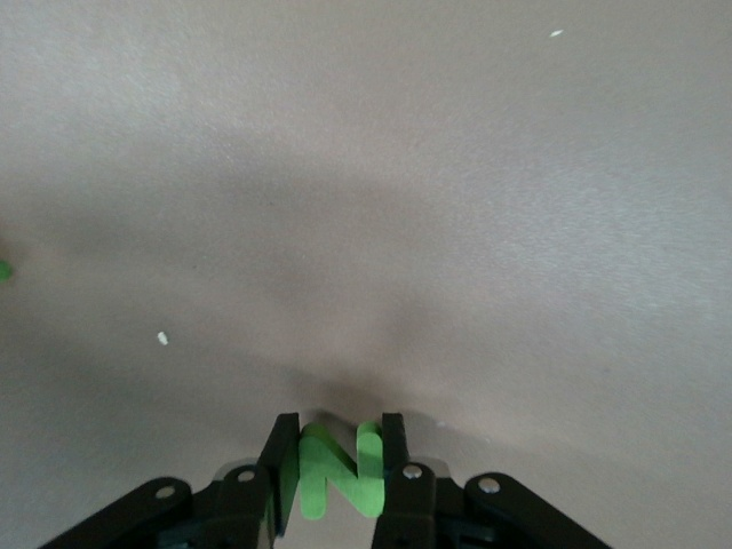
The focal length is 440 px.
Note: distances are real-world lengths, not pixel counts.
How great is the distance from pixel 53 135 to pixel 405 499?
0.176 m

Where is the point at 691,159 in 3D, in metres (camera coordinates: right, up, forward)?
(0.112, 0.040, 0.152)

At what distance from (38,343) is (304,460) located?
11.9 cm

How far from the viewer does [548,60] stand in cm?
15.0

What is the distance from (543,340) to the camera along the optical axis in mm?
162

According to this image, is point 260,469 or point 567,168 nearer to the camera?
point 260,469

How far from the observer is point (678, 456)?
0.165 m

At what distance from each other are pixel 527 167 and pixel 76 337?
185mm

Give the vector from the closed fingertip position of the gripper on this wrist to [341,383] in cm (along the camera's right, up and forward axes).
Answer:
(0.0, 1.9, 0.6)

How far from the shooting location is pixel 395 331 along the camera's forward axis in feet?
0.543

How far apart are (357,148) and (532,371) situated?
0.104m

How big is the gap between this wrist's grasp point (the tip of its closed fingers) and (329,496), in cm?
3.1

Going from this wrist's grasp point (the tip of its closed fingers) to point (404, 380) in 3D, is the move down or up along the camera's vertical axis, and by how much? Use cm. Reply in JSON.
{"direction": "up", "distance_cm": 2.0}

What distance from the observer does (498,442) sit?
0.168 m

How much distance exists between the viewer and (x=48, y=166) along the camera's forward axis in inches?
6.55

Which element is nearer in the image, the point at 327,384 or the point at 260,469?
the point at 260,469

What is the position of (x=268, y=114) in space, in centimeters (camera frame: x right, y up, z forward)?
(-3.6, 5.8, 15.9)

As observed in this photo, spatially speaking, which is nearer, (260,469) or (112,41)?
(260,469)

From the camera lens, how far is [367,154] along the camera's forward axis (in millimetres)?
158

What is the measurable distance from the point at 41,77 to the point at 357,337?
15.2cm

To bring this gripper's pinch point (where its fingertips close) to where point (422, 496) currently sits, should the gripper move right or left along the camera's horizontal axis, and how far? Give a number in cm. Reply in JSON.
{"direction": "right", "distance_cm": 2.4}

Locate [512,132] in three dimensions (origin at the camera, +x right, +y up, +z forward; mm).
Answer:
(50, 50, 154)

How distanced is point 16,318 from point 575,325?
0.712 feet

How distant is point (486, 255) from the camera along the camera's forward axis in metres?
0.160

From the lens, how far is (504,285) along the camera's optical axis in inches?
6.33
